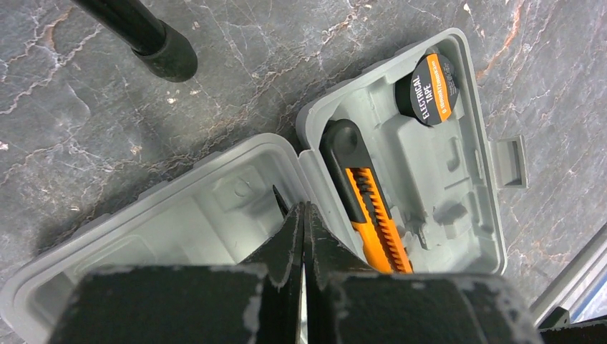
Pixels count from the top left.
[INFO] sensor-to-spot at pixel 90,125 distance: 124 millimetres
[INFO] camera depth of the spot at pixel 100,50: 121 millimetres
[INFO] estimated depth of the spot at pixel 337,175: 159 millimetres
[INFO] nearer to lens (the spot at pixel 67,132 / the spot at pixel 342,307): The spot at pixel 342,307
[INFO] the spot at pixel 397,221 camera distance: 197 millimetres
